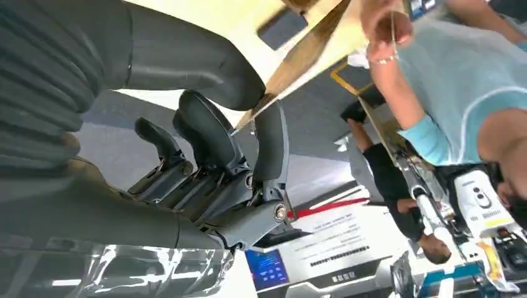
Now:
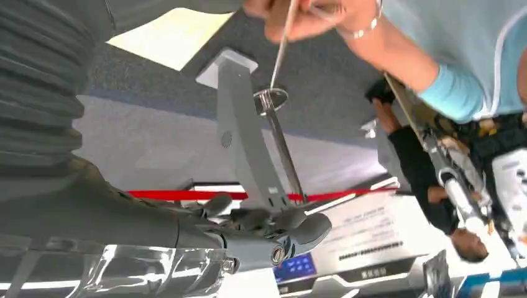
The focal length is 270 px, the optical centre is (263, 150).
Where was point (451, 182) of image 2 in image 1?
[422, 196]
